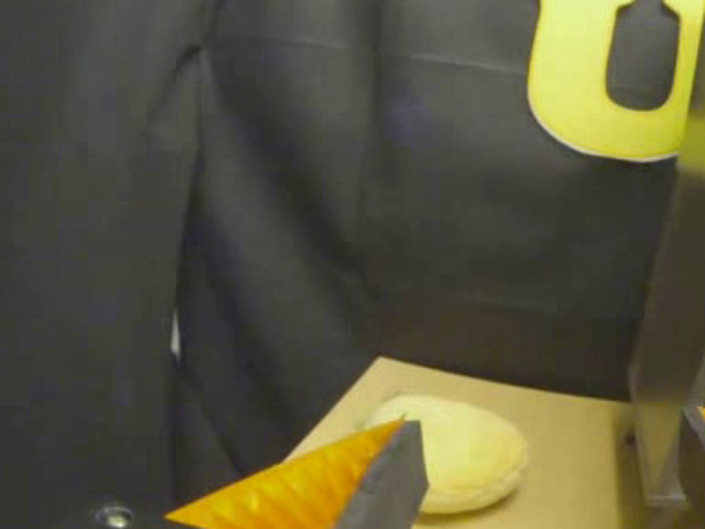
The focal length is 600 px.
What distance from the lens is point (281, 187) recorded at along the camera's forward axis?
3.396ft

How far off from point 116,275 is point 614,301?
81.6cm

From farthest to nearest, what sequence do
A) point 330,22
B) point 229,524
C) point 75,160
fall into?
point 330,22
point 75,160
point 229,524

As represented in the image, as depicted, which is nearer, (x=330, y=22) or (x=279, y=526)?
(x=279, y=526)

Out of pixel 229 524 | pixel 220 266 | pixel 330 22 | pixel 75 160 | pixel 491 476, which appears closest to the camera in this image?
pixel 229 524

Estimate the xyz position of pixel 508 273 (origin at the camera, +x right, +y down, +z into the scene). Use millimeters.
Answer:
(257, 20, 954)

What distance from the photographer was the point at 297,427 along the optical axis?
1.18m

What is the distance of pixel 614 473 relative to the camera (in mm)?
749

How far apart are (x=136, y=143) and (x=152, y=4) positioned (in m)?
0.25

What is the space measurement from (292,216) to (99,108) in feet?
1.32

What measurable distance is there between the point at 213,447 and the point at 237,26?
956 mm

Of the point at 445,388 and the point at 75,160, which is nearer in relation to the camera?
the point at 75,160

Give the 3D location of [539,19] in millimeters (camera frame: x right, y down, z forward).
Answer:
(287, -447, 825)

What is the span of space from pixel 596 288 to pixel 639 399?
0.971ft

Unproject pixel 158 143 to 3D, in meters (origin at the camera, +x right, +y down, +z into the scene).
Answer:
(-0.337, -0.205, 0.936)

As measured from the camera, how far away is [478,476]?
632mm

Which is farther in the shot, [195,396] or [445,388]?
[195,396]

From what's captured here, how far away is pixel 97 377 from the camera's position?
890 millimetres

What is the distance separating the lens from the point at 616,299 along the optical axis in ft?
2.96

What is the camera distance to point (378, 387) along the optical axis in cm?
98.3

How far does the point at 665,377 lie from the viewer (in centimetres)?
55.7

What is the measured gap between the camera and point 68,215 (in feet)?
2.61

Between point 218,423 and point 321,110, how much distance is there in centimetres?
77.5
